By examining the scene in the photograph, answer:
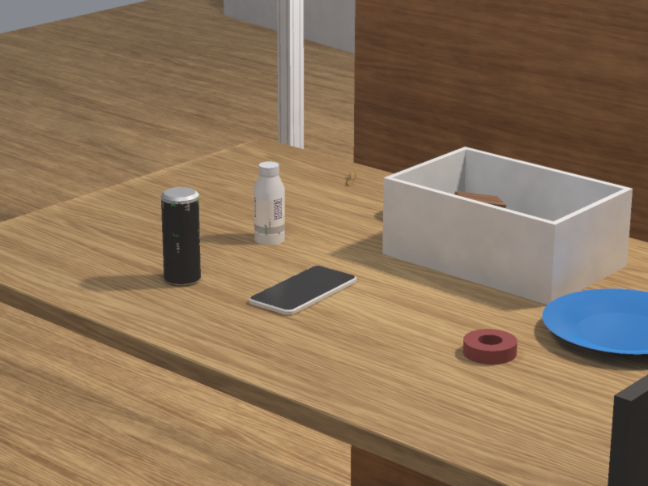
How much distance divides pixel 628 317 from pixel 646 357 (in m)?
0.12

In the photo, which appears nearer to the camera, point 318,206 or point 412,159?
point 318,206

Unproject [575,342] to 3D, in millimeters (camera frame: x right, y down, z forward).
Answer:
(324, 128, 2148)

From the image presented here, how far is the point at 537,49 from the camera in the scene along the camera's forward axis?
2916 millimetres

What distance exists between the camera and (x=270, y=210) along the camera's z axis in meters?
2.50

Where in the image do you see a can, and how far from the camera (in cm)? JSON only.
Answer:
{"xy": [181, 236], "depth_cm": 233.9}

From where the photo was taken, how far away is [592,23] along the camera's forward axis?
2.83 metres

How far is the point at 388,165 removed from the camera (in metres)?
3.22

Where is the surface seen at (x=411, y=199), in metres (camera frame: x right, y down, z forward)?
(0.127, -0.063, 2.425)

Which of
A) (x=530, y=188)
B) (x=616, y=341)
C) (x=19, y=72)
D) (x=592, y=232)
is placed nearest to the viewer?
(x=616, y=341)

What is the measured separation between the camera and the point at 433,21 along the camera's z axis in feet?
10.01

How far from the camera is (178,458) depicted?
12.095 feet

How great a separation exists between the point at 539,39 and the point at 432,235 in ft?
2.09

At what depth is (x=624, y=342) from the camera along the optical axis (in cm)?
218.5

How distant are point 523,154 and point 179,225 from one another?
88.0 cm

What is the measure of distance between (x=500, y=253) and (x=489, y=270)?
34mm

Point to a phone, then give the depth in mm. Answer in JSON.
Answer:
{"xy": [302, 290], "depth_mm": 2337}

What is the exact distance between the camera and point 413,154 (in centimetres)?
317.1

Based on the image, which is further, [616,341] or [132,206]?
[132,206]
